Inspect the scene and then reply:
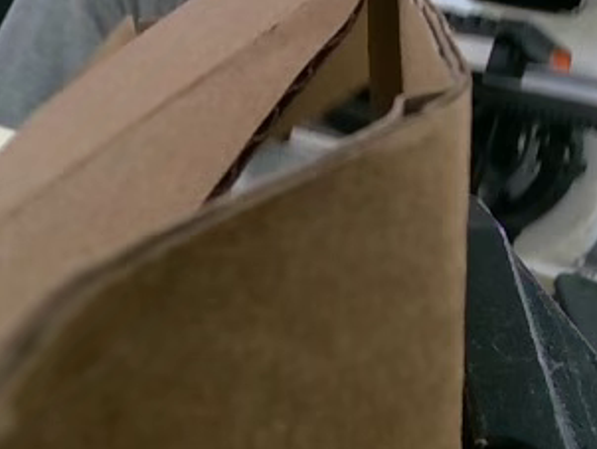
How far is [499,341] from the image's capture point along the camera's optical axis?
70mm

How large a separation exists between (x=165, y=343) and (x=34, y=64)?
32.57 inches

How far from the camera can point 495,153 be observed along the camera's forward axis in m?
0.203

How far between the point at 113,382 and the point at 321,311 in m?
0.015

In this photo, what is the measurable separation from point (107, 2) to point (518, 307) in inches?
31.10

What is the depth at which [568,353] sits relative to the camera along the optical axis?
71 mm

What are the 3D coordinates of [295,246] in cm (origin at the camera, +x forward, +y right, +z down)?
(5.8, 0.0, 0.2)

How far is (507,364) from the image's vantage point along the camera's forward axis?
6.8 cm

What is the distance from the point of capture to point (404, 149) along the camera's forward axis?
60 millimetres

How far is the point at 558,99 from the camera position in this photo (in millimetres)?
187

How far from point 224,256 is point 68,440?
0.016 meters

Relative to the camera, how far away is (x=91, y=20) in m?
0.802

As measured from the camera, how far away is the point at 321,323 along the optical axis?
59mm

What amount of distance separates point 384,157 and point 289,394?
0.062 feet

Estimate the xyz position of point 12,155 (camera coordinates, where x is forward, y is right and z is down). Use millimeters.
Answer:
(104, -38, -9)

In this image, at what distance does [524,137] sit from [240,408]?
15.7 cm

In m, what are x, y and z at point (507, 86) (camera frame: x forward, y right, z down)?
(0.194, 0.053, -0.035)

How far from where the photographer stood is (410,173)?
61 mm
